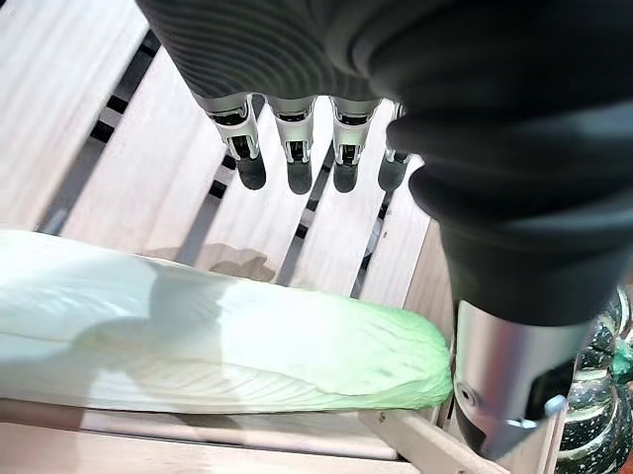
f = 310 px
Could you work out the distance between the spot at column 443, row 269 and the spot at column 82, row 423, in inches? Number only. 10.6
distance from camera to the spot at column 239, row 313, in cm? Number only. 15.1
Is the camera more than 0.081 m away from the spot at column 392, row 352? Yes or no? yes
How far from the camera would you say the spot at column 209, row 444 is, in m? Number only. 0.128
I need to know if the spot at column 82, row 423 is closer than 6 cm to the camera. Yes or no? no
